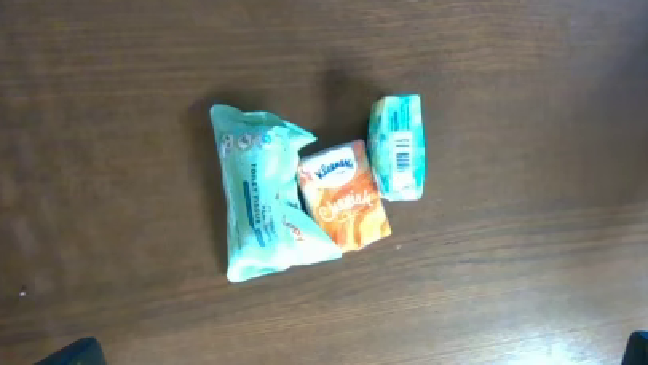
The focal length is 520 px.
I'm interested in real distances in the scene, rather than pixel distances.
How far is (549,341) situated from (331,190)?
9.35 inches

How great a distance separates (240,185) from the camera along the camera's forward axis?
357 mm

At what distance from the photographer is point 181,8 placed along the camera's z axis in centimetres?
38.9

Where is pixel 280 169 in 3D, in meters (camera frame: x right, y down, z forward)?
(-0.029, -0.009, 0.359)

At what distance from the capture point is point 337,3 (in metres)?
0.402

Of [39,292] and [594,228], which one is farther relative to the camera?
[594,228]

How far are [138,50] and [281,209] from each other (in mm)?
158

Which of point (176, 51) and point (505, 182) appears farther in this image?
point (505, 182)

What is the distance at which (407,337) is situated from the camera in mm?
417

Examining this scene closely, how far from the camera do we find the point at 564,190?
43.0 cm

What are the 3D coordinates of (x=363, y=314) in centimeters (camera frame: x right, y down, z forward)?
(3.2, 10.5, 41.2)

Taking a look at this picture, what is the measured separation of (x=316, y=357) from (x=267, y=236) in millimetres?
117

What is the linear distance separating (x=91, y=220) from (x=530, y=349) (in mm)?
365

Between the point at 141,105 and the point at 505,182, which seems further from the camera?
the point at 505,182

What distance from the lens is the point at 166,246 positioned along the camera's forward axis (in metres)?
0.392

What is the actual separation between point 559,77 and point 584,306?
7.95 inches

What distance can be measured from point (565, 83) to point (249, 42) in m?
0.265

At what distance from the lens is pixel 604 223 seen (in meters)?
0.436

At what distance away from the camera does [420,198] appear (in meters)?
0.414

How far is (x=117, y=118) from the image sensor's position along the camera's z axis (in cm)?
38.5

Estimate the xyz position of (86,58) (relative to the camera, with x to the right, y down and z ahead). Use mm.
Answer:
(-168, -88, 382)
